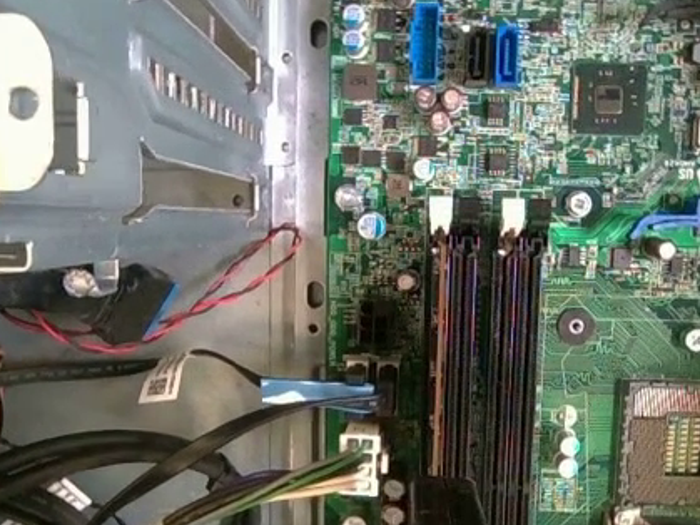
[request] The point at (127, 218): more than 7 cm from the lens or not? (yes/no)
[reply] yes
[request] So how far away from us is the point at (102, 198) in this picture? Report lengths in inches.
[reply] approx. 3.8 in
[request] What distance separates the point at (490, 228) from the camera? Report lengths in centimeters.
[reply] approx. 20.5 cm
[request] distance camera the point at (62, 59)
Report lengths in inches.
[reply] approx. 3.3 in
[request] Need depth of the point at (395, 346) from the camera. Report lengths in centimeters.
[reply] approx. 21.0 cm
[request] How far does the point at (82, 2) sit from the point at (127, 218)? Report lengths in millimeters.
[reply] approx. 33 mm
